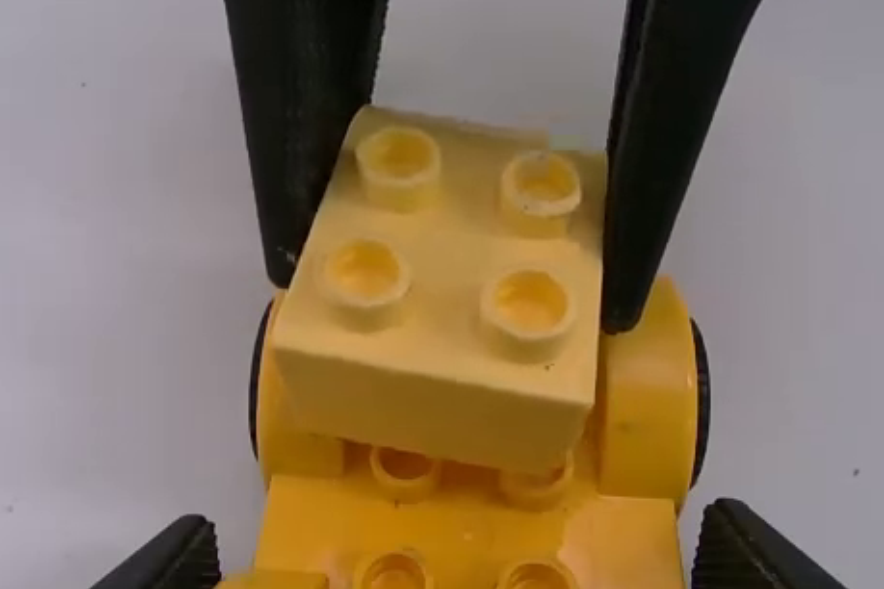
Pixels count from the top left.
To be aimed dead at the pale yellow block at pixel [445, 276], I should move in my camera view up.
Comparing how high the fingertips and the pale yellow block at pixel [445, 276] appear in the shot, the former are lower.
